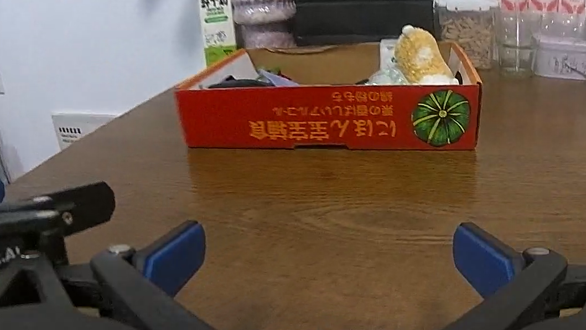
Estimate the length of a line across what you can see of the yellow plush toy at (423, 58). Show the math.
Real size ≈ 5.5 cm
Endpoints: (399, 71), (439, 50)
Size in pixels = √((439 - 399)² + (71 - 50)²) = 45 px
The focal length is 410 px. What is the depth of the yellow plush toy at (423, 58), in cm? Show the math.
Distance = focal length × real size / size in pixels = 410 × 5.5 / 45 = 50.1 cm
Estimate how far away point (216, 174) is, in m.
0.408
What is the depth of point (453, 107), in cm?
39.7
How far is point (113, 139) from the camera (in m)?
0.516
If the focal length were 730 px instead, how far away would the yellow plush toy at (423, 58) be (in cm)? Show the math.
Distance = focal length × real size / size in pixels = 730 × 5.5 / 45 = 89.2 cm
